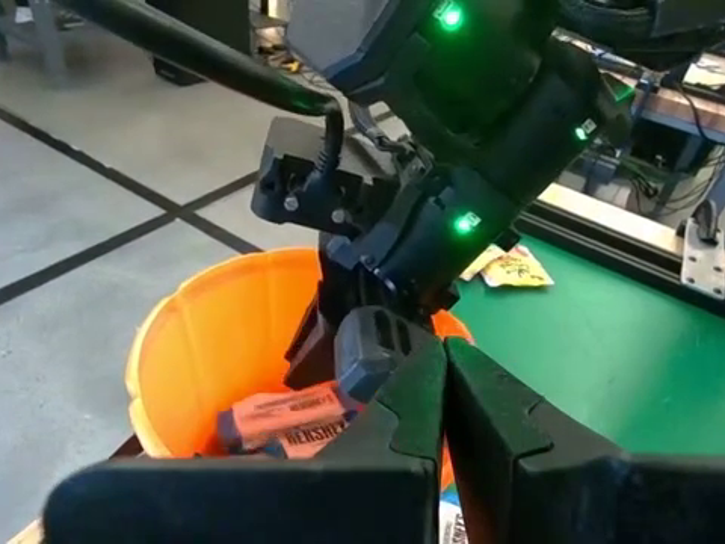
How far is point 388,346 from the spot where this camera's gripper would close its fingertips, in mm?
71

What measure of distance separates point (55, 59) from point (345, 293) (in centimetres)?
359.2

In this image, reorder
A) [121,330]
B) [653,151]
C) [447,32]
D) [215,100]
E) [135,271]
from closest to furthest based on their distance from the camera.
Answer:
[447,32], [121,330], [135,271], [653,151], [215,100]

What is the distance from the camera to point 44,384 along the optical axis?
4.543 feet

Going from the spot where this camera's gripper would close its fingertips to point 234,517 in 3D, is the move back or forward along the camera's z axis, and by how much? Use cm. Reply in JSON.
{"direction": "back", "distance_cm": 7.2}

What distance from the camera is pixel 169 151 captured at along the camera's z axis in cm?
254.1

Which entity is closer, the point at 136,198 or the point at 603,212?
the point at 603,212

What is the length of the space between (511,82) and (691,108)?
1447 millimetres

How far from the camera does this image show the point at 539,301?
20.46 inches

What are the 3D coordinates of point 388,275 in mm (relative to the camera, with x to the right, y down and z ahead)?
(13, 2, 227)

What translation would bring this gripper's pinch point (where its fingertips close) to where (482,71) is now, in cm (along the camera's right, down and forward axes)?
(2.2, -8.9, 5.7)

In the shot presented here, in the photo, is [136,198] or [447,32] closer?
[447,32]

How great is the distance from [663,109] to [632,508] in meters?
1.60

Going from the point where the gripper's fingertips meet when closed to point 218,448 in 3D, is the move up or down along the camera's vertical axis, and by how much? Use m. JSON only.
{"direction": "down", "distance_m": 0.098}

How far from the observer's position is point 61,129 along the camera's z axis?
2.62 metres

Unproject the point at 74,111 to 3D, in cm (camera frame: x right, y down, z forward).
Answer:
(-156.5, -87.9, 279.5)

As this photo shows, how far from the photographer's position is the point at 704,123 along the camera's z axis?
1.28 m

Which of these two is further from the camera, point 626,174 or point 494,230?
point 626,174

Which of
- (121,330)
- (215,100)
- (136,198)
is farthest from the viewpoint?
(215,100)

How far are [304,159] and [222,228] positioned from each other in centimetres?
195.7

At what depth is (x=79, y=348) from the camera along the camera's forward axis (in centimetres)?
149.6

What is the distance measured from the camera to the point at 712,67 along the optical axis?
4.852 feet

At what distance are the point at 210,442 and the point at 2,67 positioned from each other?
12.207ft

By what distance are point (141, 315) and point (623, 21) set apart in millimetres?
1688

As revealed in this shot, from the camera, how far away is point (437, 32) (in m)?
0.15

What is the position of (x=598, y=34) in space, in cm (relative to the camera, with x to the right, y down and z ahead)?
(8.2, -8.3, 16.4)

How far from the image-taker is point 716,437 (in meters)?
0.40
